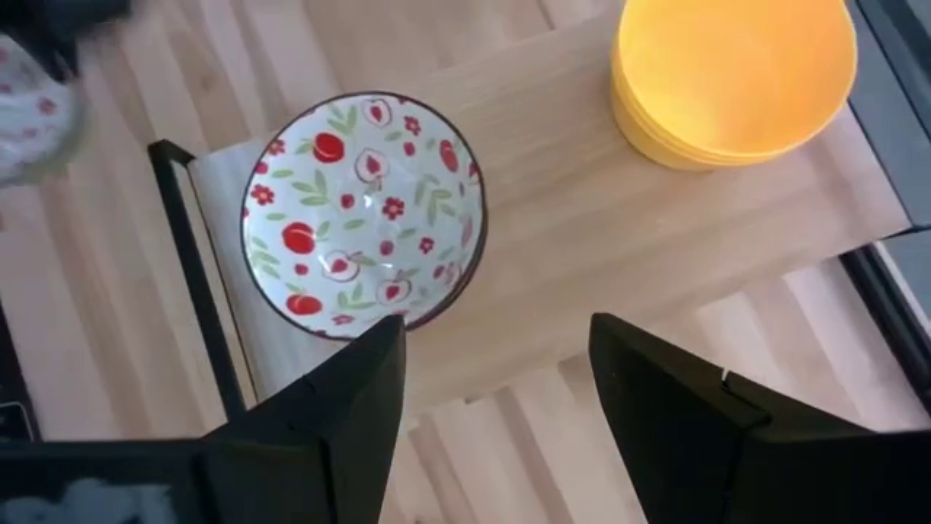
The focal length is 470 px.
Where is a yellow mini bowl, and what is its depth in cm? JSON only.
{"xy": [738, 66], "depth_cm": 27.8}
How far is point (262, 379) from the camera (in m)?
0.283
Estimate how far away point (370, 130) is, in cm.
24.2
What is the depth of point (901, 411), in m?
0.399
